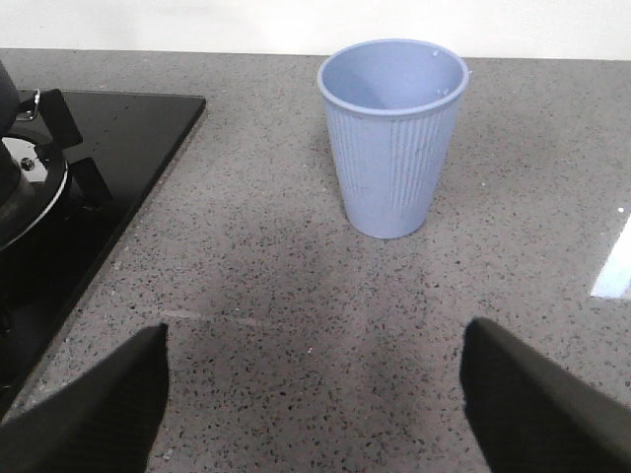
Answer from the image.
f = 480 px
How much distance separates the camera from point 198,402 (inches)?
Looks like 3.5 in.
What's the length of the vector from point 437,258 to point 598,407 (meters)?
About 0.243 m apart.
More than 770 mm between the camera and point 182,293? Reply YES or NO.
NO.
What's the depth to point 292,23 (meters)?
I'd estimate 0.517 m.
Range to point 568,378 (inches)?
I'd say 3.3 in.
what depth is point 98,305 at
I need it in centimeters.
About 30.9 cm from the camera.
